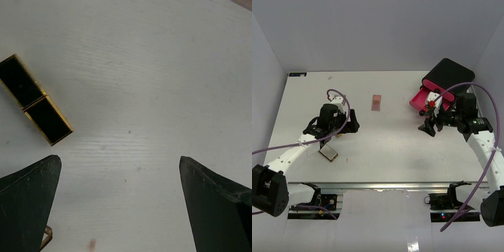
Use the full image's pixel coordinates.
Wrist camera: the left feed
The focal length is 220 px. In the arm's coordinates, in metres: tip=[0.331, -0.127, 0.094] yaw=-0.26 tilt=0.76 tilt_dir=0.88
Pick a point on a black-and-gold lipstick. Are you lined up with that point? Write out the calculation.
Black-and-gold lipstick: at (32, 99)
Going straight down, the gripper lands at: (94, 137)
Error right in the image ≈ -0.053 m
Error up in the image ≈ 0.039 m
Image right, in the arm's axes = (cos(yaw), sin(yaw)) = (cos(-0.26), sin(-0.26)) = (0.966, -0.257)
Image up, in the arm's axes = (-sin(yaw), cos(yaw)) = (0.257, 0.966)
Move = error right * image right + error up * image up = -0.053 * (0.966, -0.257) + 0.039 * (0.257, 0.966) = (-0.041, 0.051) m
Target = tip + move = (0.331, -0.127) + (-0.041, 0.051) = (0.290, -0.076) m
Distance to move = sqrt((-0.041)^2 + 0.051^2) = 0.065 m
Lined up (within 0.02 m)? 0.065 >= 0.02, so no
